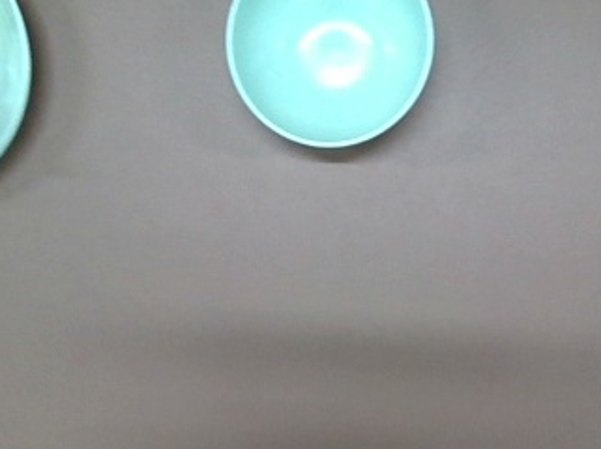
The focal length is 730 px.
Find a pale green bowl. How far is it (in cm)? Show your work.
Pixel: (330, 19)
Edge pixels: (227, 39), (433, 39)
Size in pixels = 433 - 227 = 206 px
Physical size ≈ 13.6 cm
Distance from the camera = focal length * physical size / size in pixels = 730 * 13.6 / 206 = 48.2 cm
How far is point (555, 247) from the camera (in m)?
0.542
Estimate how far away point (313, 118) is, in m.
0.513
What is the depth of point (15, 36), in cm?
51.2
